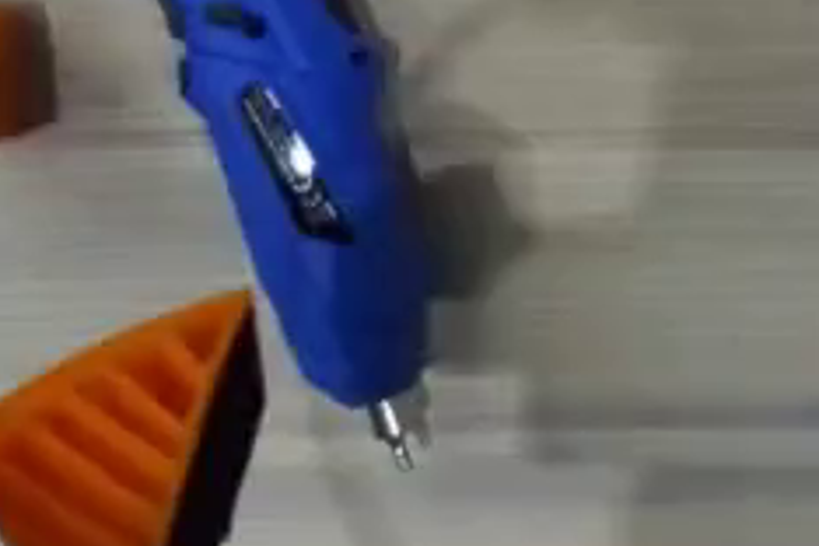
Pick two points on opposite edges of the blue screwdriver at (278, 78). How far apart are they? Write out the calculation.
Physical size ≈ 5.8 cm
Endpoints: (189, 111), (386, 39)
Size in pixels = √((386 − 189)² + (111 − 39)²) = 210 px
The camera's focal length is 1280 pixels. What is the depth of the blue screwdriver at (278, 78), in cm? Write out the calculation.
Distance from the camera = focal length × physical size / size in pixels = 1280 × 5.8 / 210 = 35.4 cm
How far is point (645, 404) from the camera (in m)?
0.404
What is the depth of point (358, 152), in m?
0.355
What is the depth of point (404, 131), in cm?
39.1
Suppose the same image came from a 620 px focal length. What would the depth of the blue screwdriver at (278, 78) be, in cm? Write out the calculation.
Distance from the camera = focal length × physical size / size in pixels = 620 × 5.8 / 210 = 17.1 cm
